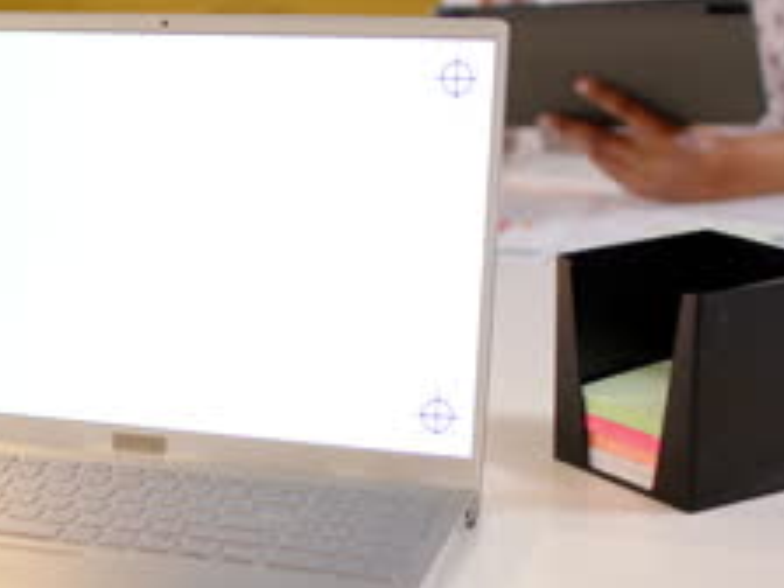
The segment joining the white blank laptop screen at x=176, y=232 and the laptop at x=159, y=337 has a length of 0.05 m.
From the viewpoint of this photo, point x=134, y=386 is 1.24 m away.
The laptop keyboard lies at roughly 1.17 m from the camera.
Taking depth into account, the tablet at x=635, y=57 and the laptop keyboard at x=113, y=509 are 0.81 m apart.
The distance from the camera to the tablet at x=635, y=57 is 1.82 m.
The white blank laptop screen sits 1.23 m from the camera.
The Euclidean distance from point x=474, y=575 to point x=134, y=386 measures 0.19 m.
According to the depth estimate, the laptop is 1.23 m from the camera.
